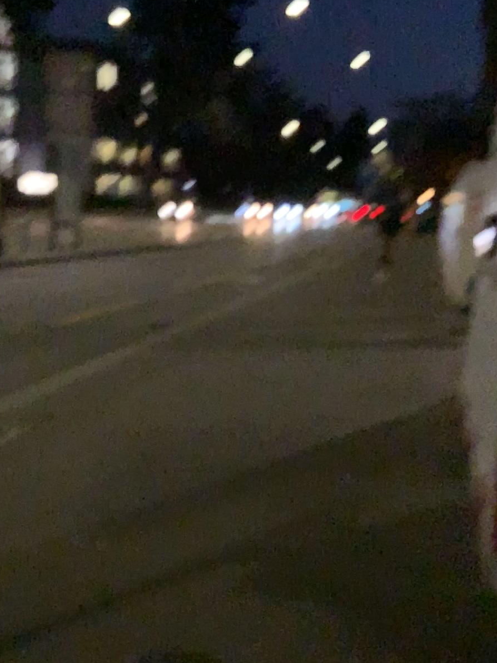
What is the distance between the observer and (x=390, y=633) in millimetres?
2881

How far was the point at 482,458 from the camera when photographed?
14.3 feet

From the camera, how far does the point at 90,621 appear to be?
2.84 metres

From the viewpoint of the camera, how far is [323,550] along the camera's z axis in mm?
3571

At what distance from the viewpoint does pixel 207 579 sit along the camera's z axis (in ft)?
10.6

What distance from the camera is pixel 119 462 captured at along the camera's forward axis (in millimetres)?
4634

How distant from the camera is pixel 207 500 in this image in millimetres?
4101

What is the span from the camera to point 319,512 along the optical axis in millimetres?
4008
